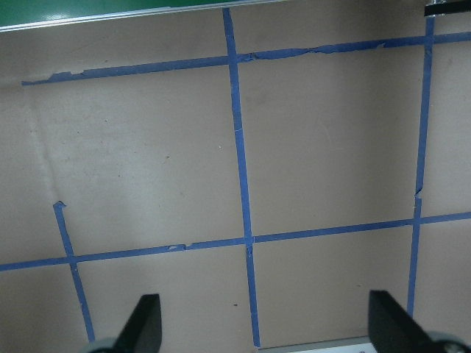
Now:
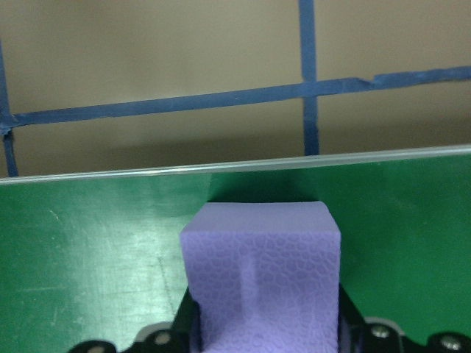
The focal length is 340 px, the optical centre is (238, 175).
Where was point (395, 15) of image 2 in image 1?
out of view
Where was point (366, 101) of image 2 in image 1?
out of view
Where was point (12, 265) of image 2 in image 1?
out of view
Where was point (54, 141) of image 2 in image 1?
out of view
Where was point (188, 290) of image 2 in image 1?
on the gripper
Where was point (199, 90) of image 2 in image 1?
out of view
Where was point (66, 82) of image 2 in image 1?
out of view
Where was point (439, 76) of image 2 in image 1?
out of view
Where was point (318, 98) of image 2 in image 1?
out of view
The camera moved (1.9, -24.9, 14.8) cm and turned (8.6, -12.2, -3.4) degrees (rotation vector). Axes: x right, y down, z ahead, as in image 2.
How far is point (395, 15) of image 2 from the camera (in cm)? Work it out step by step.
Match in image 1: out of view, so can't triangulate
Depth by eye ≈ 21.9 cm
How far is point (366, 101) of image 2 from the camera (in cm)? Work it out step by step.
Match in image 1: out of view, so can't triangulate
Depth by eye ≈ 23.0 cm
